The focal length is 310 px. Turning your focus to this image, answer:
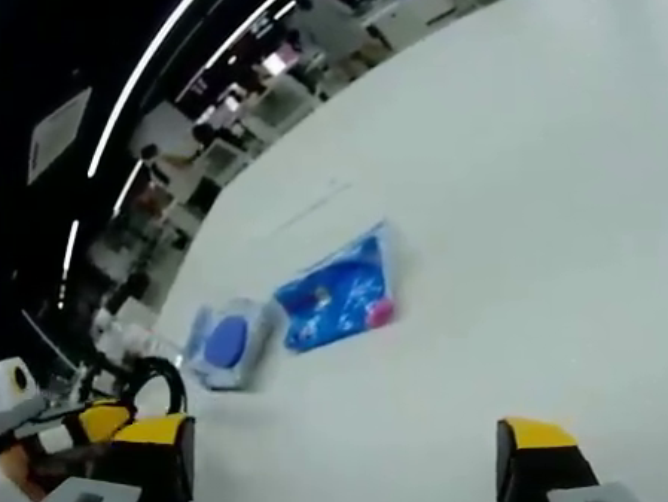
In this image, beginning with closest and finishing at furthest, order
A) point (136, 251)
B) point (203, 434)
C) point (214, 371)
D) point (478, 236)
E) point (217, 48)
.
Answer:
point (478, 236) → point (203, 434) → point (214, 371) → point (217, 48) → point (136, 251)

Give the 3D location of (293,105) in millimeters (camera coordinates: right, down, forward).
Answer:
(-323, -1177, 2327)

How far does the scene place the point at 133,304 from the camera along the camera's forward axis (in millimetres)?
1890

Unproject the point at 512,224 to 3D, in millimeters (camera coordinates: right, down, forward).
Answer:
(137, -23, 214)

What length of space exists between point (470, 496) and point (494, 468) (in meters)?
0.021

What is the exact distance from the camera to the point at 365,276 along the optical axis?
0.281 metres

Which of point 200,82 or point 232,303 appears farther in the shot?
point 200,82

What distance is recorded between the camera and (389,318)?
9.68 inches

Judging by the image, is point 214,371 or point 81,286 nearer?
point 214,371

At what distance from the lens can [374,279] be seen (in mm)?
274

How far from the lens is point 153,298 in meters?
4.346

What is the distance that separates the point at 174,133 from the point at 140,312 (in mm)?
3411

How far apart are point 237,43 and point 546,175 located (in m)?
3.561

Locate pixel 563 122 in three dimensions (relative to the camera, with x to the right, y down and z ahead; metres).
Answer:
(0.219, -0.129, 0.226)

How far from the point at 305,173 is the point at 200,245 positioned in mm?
531

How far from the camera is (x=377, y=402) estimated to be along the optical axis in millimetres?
204

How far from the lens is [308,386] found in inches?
10.21

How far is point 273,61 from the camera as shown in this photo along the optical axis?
2951 millimetres

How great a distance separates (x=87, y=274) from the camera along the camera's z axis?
4061 millimetres

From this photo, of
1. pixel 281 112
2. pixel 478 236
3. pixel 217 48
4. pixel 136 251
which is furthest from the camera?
pixel 136 251

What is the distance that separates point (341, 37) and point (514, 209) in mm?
2660

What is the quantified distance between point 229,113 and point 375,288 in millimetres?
3755

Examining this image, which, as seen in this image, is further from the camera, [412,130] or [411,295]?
[412,130]
